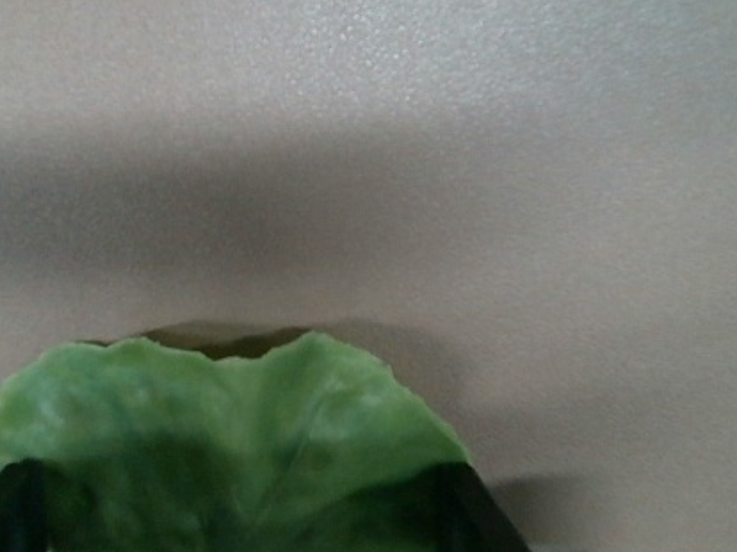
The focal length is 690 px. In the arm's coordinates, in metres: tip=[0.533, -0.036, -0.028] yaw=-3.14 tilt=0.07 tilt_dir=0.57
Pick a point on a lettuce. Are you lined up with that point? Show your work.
Lettuce: at (219, 504)
Where the gripper would land: (242, 472)
Error right in the picture ≈ -0.001 m
Error up in the picture ≈ 0.008 m, after correcting for the viewing angle (in raw pixels, the point is below the landing spot)
Picture right, in the arm's axes = (cos(yaw), sin(yaw)) = (cos(-3.14), sin(-3.14)) = (-1.000, -0.002)
Picture up, in the arm's axes = (-sin(yaw), cos(yaw)) = (0.002, -1.000)
Move = error right × picture right + error up × picture up = -0.001 × (-1.000, -0.002) + 0.008 × (0.002, -1.000) = (0.001, -0.008) m
Goal = tip + move = (0.533, -0.036) + (0.001, -0.008) = (0.534, -0.044) m
Distance to move = √(0.001² + (-0.008)²) = 0.008 m
Lined up (within 0.02 m)? 0.008 < 0.02, so yes
